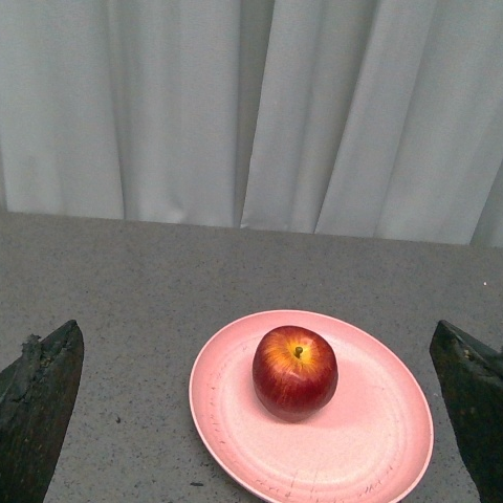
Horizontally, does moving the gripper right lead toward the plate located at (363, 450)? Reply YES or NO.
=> YES.
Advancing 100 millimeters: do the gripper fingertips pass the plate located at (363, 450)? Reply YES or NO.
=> NO.
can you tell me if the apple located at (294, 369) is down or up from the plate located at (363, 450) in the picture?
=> up
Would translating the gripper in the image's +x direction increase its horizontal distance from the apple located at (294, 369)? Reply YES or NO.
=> NO.
